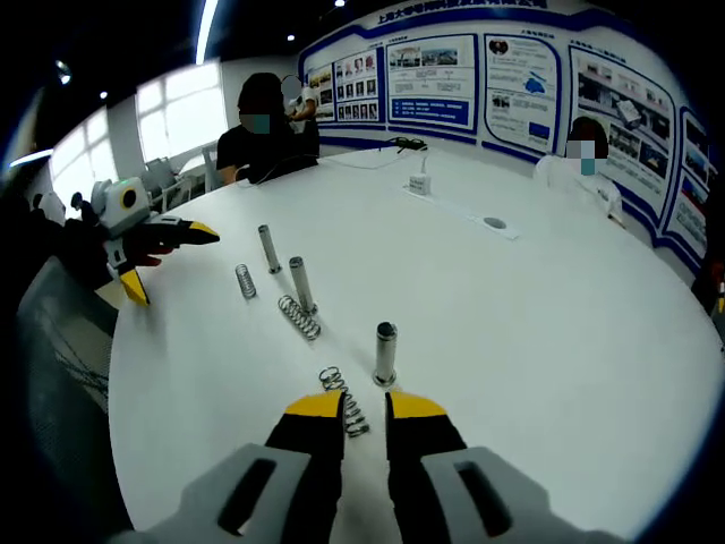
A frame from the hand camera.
How far off is the spot at (244, 341) from whoever took this picture?

About 18.7 cm.

What's the camera's distance to the white worktable near (566, 295)?

About 21.5 cm.

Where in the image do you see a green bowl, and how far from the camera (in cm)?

No green bowl in view, so I can't say.

Let me know the depth of the spot at (349, 434).

About 12.8 cm.

